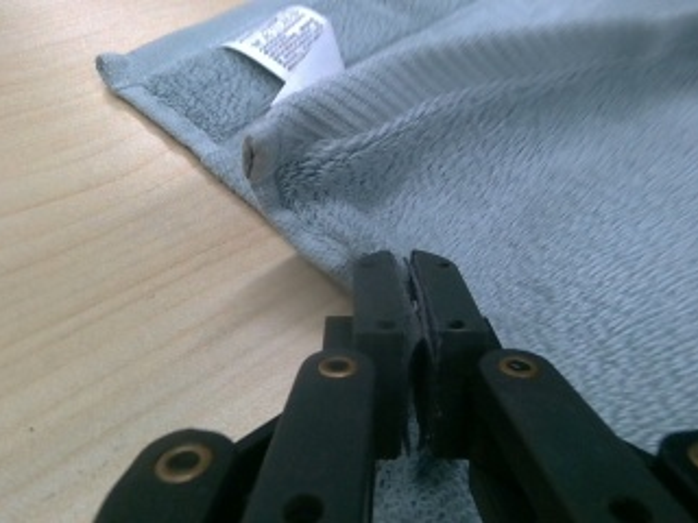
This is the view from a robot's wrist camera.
<question>In this picture, how far from the camera is the label at (291, 38) in m?</question>
<answer>Around 0.168 metres.</answer>
<question>What's the depth to pixel (73, 77) in m?</question>
<answer>Around 0.158 metres.</answer>
<question>The towel at (600, 219) — depth in m?</question>
<answer>Around 0.145 metres.</answer>
<question>Of the two, pixel (232, 188) and pixel (446, 341), which is closest to the camera?</question>
<answer>Pixel (446, 341).</answer>
<question>ok so pixel (463, 83) and pixel (620, 79), which one is further away from the camera in this shot</question>
<answer>Pixel (620, 79).</answer>
<question>What's the range from the camera to pixel (677, 147) in m?</question>
<answer>Around 0.177 metres.</answer>
<question>how far away is pixel (171, 253) from the camera in this shot
Use m.</question>
<answer>Around 0.126 metres.</answer>
